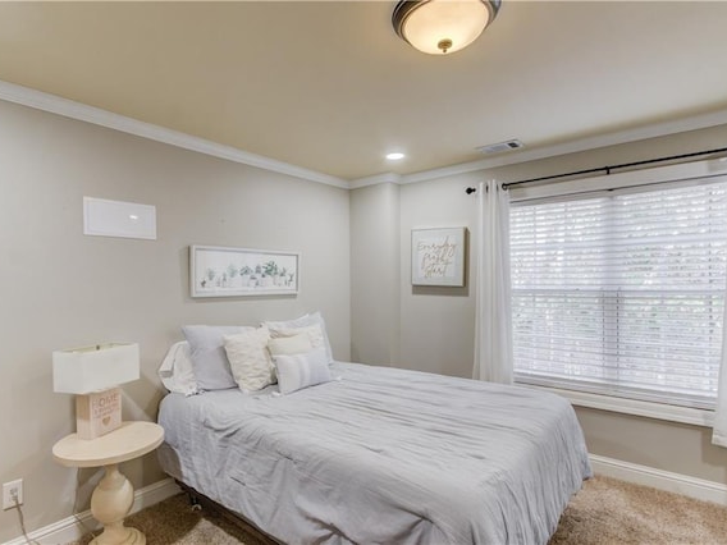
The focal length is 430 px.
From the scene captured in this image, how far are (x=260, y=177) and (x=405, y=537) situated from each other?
2850 mm

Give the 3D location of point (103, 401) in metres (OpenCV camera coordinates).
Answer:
(-1.38, 0.68, 2.22)

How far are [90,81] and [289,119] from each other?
1093 millimetres

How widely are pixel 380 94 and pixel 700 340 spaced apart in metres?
2.57

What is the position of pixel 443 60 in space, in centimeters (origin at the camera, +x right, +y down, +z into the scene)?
(38, -101, 205)

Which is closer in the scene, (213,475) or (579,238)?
(213,475)

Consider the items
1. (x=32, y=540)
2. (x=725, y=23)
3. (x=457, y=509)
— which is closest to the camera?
(x=457, y=509)

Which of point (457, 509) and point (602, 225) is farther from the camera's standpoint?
point (602, 225)

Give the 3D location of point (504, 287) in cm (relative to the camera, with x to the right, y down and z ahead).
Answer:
(114, 12, 349)

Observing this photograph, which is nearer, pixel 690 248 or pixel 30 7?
pixel 30 7

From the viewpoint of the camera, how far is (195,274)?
9.88 ft

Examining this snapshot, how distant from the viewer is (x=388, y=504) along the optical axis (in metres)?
1.60

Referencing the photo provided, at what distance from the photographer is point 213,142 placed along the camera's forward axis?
3128 millimetres

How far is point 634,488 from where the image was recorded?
116 inches

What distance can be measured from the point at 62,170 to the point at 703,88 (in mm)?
3614

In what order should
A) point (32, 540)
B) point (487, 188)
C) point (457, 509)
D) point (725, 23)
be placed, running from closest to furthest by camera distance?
1. point (457, 509)
2. point (725, 23)
3. point (32, 540)
4. point (487, 188)

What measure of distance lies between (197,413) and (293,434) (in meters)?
0.76

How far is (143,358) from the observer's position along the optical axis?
2730 millimetres

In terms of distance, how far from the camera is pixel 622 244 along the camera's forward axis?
311 cm

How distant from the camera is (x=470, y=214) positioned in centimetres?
379

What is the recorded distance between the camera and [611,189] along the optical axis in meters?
3.14

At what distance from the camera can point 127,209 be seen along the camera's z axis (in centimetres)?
267

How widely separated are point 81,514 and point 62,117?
7.52 ft
